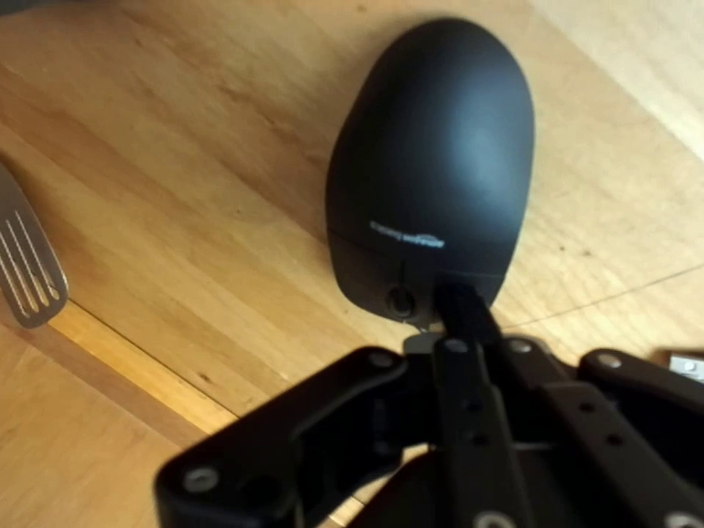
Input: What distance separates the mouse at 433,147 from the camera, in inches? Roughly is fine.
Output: It's about 6 inches away.
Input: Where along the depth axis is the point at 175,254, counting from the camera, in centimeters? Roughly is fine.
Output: Looks like 25 centimeters.
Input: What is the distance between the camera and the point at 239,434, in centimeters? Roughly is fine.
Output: 10 centimeters.
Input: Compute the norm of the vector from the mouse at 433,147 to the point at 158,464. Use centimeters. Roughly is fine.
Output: Straight line: 28 centimeters.
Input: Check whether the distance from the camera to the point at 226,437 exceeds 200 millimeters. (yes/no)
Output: no
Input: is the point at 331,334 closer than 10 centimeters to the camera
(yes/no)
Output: no
